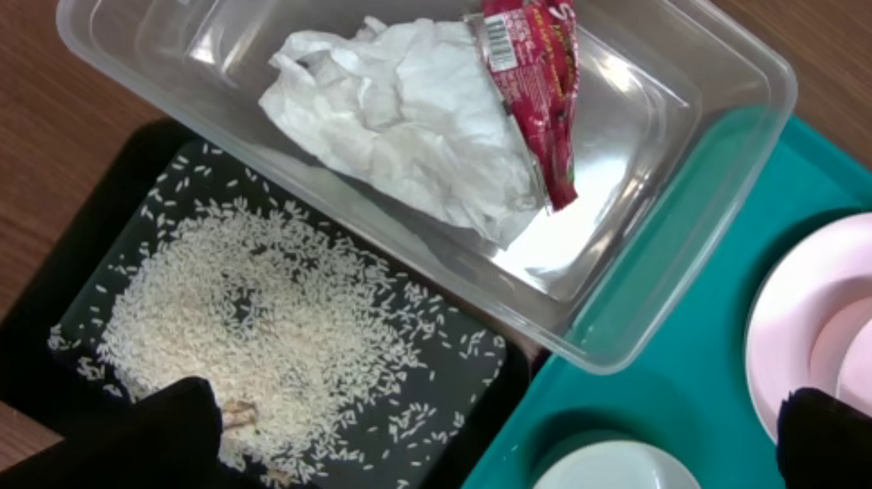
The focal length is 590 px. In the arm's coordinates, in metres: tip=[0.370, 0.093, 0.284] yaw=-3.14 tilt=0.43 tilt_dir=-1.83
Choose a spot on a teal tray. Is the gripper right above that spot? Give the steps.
Teal tray: pixel (674, 401)
Going straight down, the gripper lands at: (449, 240)
Gap right in the picture ≈ 0.155 m
Gap up in the picture ≈ -0.111 m
Picture right, in the arm's axes = (cos(yaw), sin(yaw)) = (cos(-3.14), sin(-3.14)) = (-1.000, -0.002)
Picture up, in the arm's axes = (-sin(yaw), cos(yaw)) = (0.002, -1.000)
Move = gap right × picture right + gap up × picture up = 0.155 × (-1.000, -0.002) + (-0.111) × (0.002, -1.000) = (-0.155, 0.111) m
Target = tip + move = (0.370, 0.093) + (-0.155, 0.111) = (0.215, 0.204) m
Distance to move = √((-0.155)² + 0.111²) = 0.191 m
Lined up (within 0.02 m)? 0.191 ≥ 0.02, so no
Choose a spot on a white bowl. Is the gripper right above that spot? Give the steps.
White bowl: pixel (618, 484)
Going straight down, the gripper lands at: (449, 240)
Gap right in the picture ≈ 0.115 m
Gap up in the picture ≈ -0.166 m
Picture right, in the arm's axes = (cos(yaw), sin(yaw)) = (cos(-3.14), sin(-3.14)) = (-1.000, -0.002)
Picture up, in the arm's axes = (-sin(yaw), cos(yaw)) = (0.002, -1.000)
Move = gap right × picture right + gap up × picture up = 0.115 × (-1.000, -0.002) + (-0.166) × (0.002, -1.000) = (-0.115, 0.166) m
Target = tip + move = (0.370, 0.093) + (-0.115, 0.166) = (0.255, 0.259) m
Distance to move = √((-0.115)² + 0.166²) = 0.202 m
Lined up (within 0.02 m)? 0.202 ≥ 0.02, so no
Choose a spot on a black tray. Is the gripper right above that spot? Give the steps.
Black tray: pixel (37, 383)
Going straight down, the gripper lands at: (449, 240)
Gap right in the picture ≈ -0.252 m
Gap up in the picture ≈ -0.089 m
Picture right, in the arm's axes = (cos(yaw), sin(yaw)) = (cos(-3.14), sin(-3.14)) = (-1.000, -0.002)
Picture up, in the arm's axes = (-sin(yaw), cos(yaw)) = (0.002, -1.000)
Move = gap right × picture right + gap up × picture up = -0.252 × (-1.000, -0.002) + (-0.089) × (0.002, -1.000) = (0.252, 0.090) m
Target = tip + move = (0.370, 0.093) + (0.252, 0.090) = (0.622, 0.183) m
Distance to move = √(0.252² + 0.090²) = 0.268 m
Lined up (within 0.02 m)? 0.268 ≥ 0.02, so no
